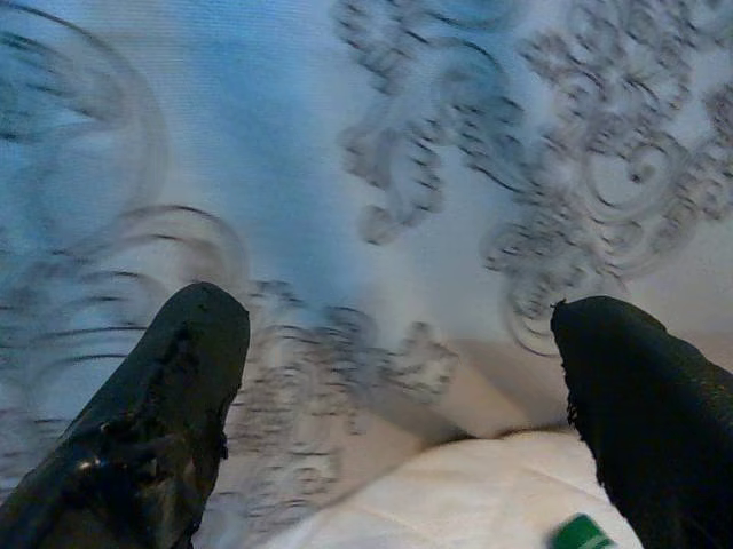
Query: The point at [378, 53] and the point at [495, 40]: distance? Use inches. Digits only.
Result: 2.0
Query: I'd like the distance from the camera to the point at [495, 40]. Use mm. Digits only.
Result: 193
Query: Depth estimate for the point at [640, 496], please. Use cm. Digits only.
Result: 7.4
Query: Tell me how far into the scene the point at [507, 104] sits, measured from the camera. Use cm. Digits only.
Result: 20.9
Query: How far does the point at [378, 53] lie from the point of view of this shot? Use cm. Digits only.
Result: 18.0
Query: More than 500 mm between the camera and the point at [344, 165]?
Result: No
